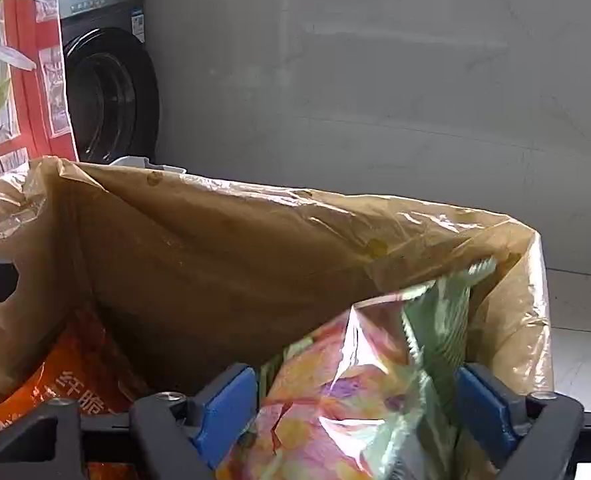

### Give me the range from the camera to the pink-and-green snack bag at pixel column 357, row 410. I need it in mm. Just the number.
114

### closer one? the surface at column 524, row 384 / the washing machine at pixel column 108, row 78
surface at column 524, row 384

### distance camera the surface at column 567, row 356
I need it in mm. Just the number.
1076

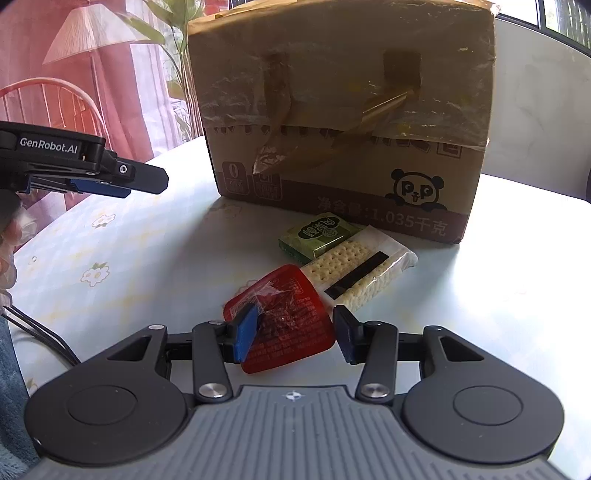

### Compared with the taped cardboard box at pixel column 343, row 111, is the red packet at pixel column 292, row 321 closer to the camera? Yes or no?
Yes.

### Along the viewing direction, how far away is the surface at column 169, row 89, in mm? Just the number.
580

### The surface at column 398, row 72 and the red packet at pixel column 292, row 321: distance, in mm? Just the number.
185

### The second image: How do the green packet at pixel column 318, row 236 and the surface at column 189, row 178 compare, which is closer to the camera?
green packet at pixel column 318, row 236

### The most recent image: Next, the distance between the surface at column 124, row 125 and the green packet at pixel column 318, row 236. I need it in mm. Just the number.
563

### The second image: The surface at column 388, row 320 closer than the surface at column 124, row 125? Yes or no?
Yes.

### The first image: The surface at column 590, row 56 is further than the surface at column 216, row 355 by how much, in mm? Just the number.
741

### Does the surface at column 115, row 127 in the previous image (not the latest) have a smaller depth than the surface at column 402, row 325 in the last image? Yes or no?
No.

